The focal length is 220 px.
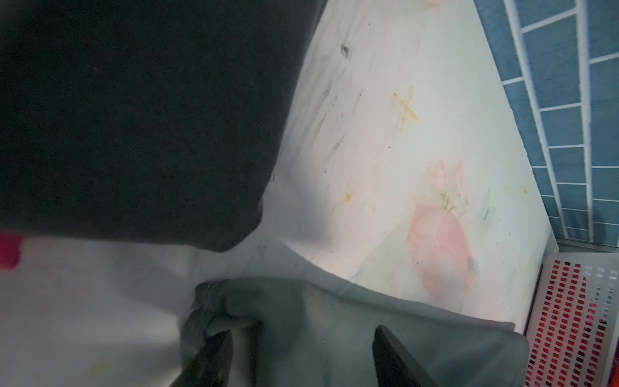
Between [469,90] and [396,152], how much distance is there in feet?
0.38

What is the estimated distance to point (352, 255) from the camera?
139mm

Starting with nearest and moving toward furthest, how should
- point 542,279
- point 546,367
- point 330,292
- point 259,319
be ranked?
point 259,319
point 330,292
point 546,367
point 542,279

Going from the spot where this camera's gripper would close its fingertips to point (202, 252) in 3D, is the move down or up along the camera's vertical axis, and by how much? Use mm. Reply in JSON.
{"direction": "up", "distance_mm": 35}

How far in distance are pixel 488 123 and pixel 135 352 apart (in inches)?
12.81

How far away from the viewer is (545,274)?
1.523 feet

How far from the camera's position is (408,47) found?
143 mm

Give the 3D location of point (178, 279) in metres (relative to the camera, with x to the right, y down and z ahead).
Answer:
(-0.048, 0.025, 0.085)

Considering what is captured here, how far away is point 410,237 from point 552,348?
0.52m

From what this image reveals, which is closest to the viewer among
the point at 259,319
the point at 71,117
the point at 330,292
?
the point at 71,117

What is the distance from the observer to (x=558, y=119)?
0.928ft

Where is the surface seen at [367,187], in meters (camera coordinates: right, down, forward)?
(0.042, -0.014, 0.139)

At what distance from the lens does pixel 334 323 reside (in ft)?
0.44

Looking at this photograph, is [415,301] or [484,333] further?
[484,333]

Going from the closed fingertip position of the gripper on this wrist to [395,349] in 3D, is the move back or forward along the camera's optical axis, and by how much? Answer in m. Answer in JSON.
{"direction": "back", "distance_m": 0.019}

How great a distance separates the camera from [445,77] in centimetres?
17.2

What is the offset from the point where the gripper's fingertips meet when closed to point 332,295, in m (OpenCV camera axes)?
(0.019, -0.003, 0.036)

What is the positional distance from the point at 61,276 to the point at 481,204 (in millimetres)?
334

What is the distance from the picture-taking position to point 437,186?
187 millimetres

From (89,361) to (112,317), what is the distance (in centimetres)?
1.5

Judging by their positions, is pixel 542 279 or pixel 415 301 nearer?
pixel 415 301

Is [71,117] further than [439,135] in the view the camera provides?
No

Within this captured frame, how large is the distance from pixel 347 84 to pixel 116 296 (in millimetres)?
135

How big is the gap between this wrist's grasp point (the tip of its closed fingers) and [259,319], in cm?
2.0

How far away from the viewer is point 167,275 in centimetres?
8.3

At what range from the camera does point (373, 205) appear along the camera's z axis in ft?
0.47

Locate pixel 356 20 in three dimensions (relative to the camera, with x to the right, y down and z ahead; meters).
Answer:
(0.029, -0.095, 0.116)
